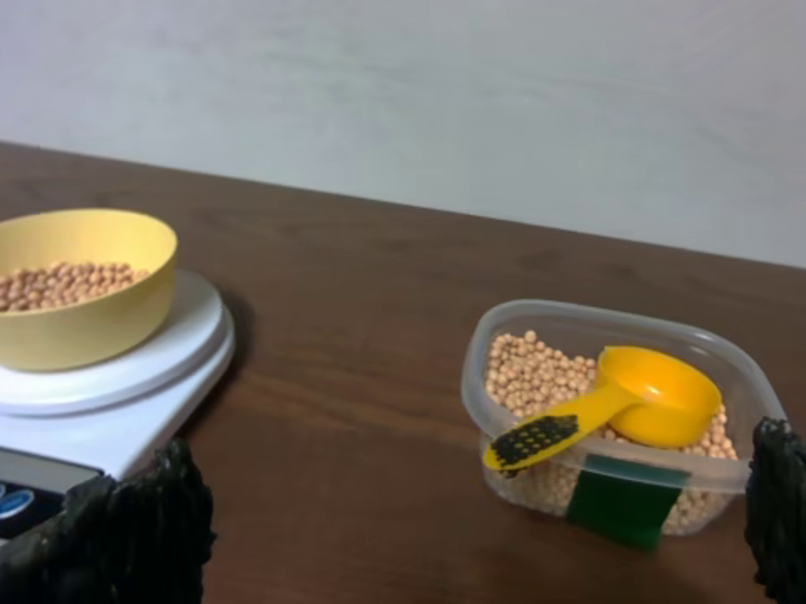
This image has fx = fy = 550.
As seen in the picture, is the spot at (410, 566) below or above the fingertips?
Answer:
Below
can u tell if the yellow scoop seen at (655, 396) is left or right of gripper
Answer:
Right
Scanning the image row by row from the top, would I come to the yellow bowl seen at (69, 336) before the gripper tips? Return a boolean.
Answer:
True
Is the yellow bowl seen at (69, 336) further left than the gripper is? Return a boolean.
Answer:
True
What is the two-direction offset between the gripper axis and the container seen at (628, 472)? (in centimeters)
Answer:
Right: 6.9 cm; down: 9.3 cm
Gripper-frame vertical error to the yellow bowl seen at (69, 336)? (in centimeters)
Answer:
Down: 5.4 cm
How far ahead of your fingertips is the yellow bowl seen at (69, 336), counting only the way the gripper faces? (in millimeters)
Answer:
Approximately 157 mm
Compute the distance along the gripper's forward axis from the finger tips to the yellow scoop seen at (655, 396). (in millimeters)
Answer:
Approximately 163 mm
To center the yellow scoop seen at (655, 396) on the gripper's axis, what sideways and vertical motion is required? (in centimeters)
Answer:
Right: 9.7 cm; down: 9.1 cm
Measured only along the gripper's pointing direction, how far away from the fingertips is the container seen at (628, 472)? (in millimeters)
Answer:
Approximately 110 mm
